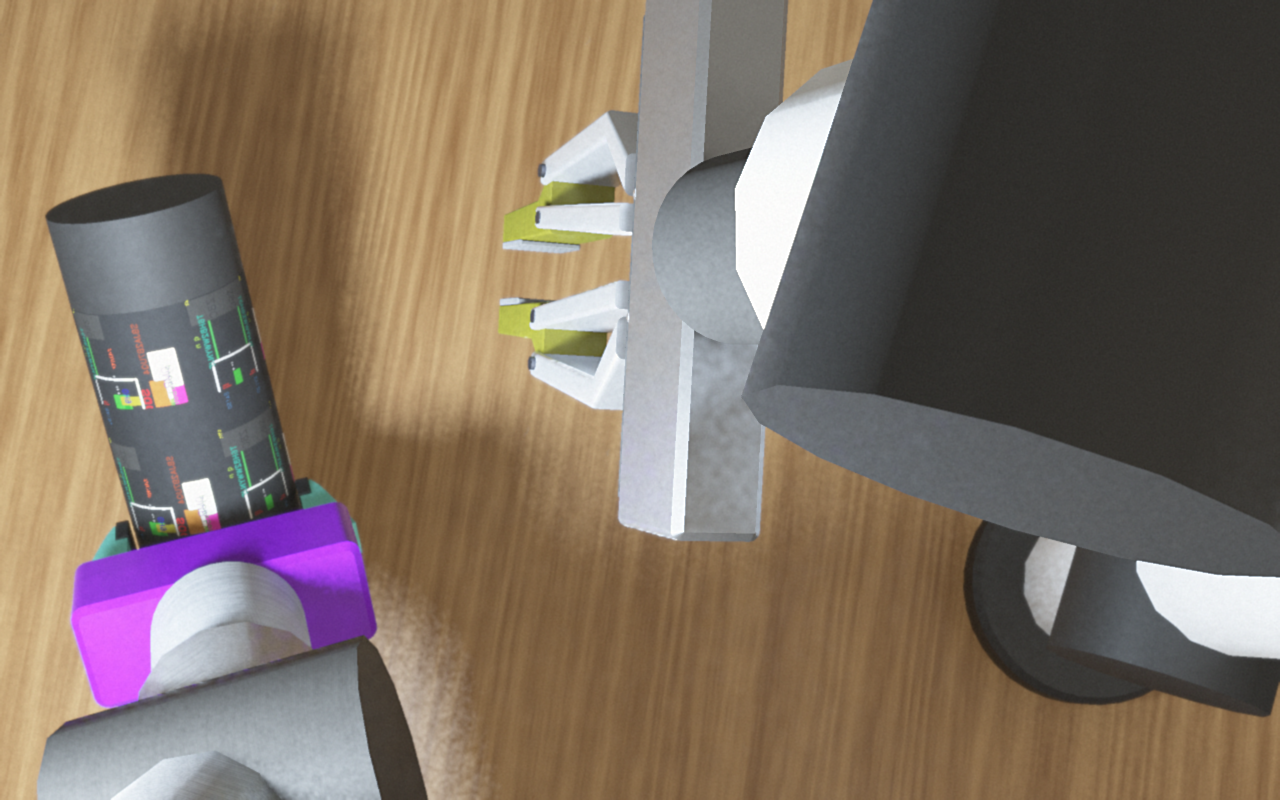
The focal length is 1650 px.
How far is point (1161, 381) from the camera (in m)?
0.231
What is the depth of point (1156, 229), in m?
0.235
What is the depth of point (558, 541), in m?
0.902
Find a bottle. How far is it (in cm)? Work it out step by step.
Pixel: (174, 355)
Endpoints: (90, 376), (259, 334)
Size in the image = √((259 − 90)² + (376 − 334)²) = 174 px
True size ≈ 7.4 cm
Depth = focal length × true size ÷ size in the image = 1650 × 7.4 ÷ 174 = 70.2 cm
